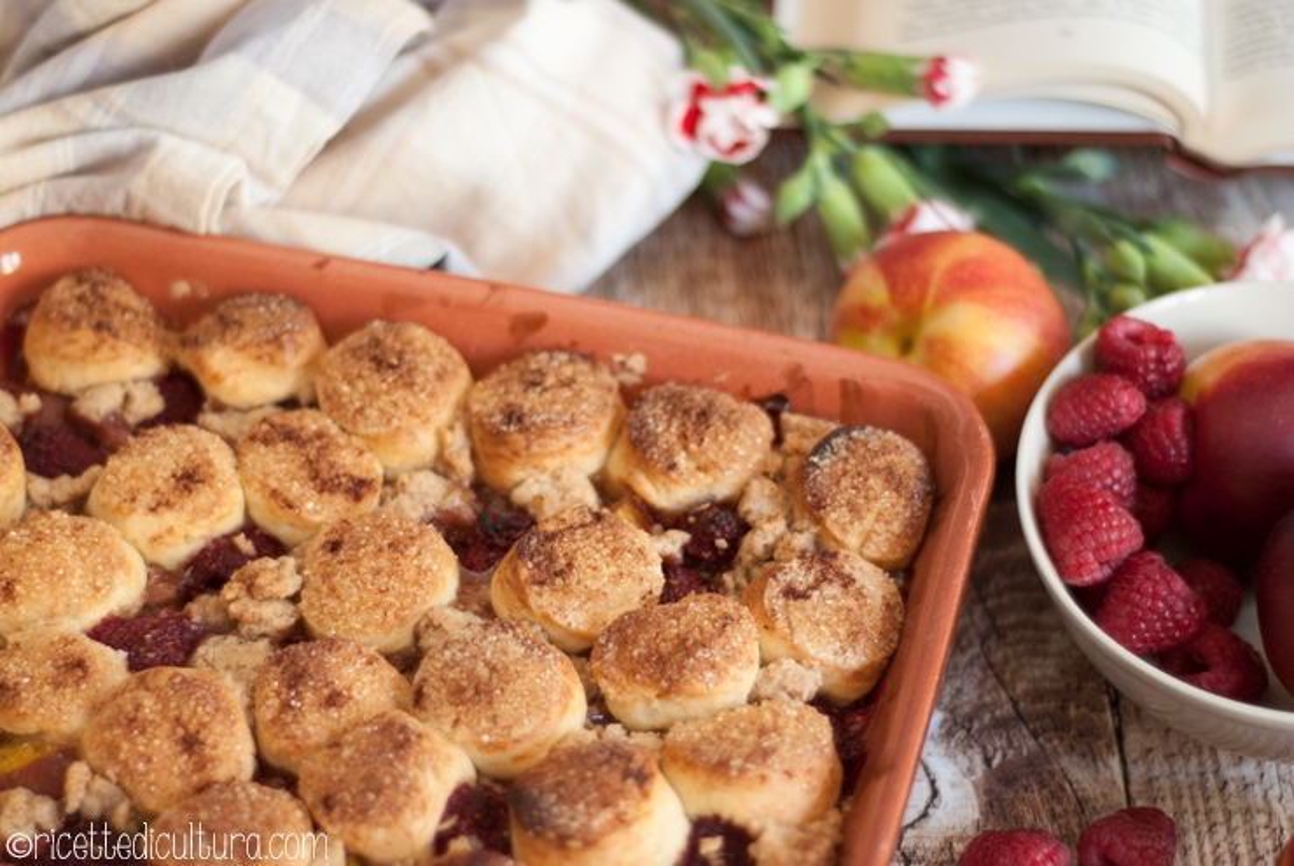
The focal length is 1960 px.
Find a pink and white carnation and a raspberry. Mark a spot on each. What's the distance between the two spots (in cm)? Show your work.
Pink and white carnation: at (723, 116), depth ≈ 62.2 cm
Raspberry: at (151, 637), depth ≈ 49.2 cm
Gap in the image plane ≈ 21.2 cm
Depth gap = 62.2 - 49.2 = 13.0 cm
Distance = √(gap in the image plane² + depth gap²) = √(21.2² + 13.0²) = 24.9 cm
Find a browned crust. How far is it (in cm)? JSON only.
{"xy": [170, 735], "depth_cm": 46.4}
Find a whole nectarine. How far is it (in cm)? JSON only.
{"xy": [959, 321], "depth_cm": 57.4}
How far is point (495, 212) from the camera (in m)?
0.63
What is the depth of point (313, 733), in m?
0.47
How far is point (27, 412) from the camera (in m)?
0.54
